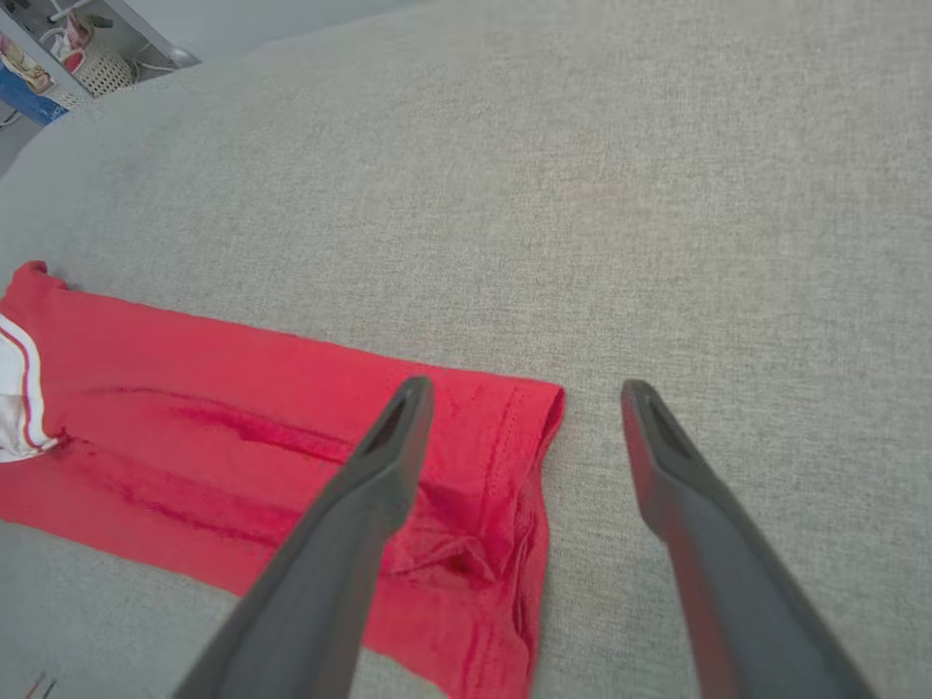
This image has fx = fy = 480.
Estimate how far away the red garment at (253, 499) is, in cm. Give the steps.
Actual size: about 12.2 cm
Opposite edges: (232, 591), (293, 336)
Size in pixels = sqrt((293 - 232)^2 + (591 - 336)^2) = 262 px
Depth = focal length * actual size / size in pixels = 480 * 12.2 / 262 = 22.4 cm
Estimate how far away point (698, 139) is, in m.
0.214
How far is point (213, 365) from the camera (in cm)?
24.5
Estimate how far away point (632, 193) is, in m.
0.215
